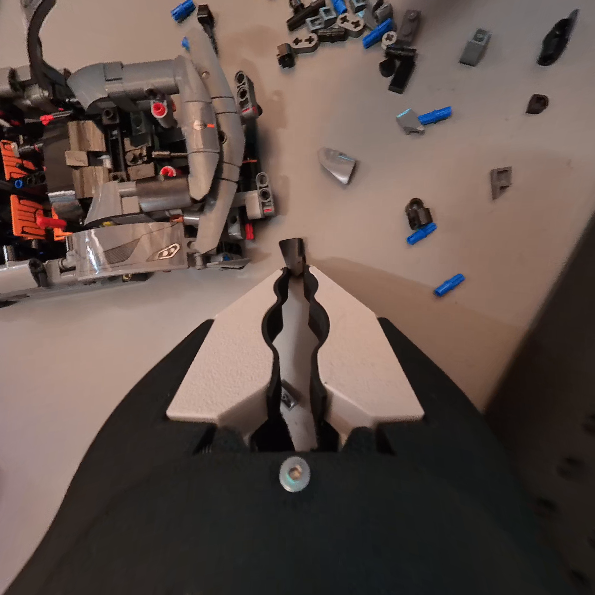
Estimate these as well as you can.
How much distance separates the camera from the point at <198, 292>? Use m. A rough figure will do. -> 0.17
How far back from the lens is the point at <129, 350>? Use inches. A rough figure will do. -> 7
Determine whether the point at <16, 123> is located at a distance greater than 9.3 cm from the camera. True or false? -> true
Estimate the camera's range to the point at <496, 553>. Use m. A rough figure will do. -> 0.04
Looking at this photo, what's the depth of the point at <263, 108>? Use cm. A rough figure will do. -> 16
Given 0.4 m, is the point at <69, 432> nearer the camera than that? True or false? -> true
